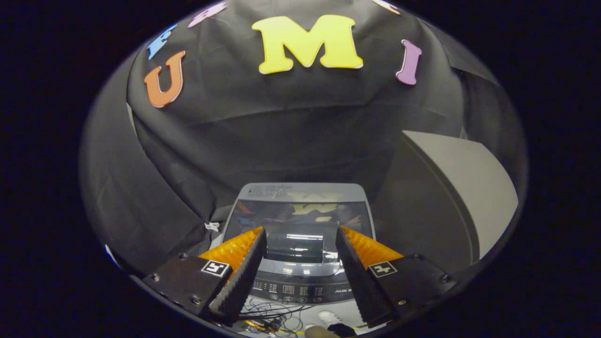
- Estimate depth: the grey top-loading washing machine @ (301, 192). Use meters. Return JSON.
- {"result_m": 0.389}
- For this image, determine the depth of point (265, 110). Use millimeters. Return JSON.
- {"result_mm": 492}
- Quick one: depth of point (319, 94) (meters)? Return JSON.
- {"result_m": 0.459}
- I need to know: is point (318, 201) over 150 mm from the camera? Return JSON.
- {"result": true}
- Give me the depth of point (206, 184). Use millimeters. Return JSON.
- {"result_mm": 756}
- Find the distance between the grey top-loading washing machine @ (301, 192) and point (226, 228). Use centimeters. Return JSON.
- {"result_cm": 23.2}
